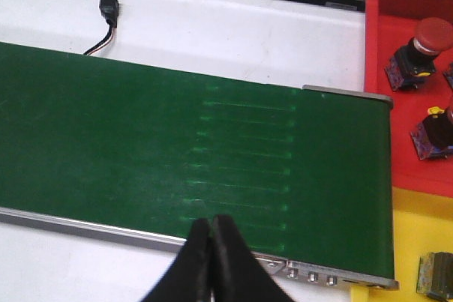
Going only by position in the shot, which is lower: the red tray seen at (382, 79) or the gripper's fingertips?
The gripper's fingertips are lower in the shot.

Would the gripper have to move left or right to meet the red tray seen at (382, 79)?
I'm going with right.

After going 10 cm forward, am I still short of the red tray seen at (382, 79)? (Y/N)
Y

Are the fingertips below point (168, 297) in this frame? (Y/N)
N.

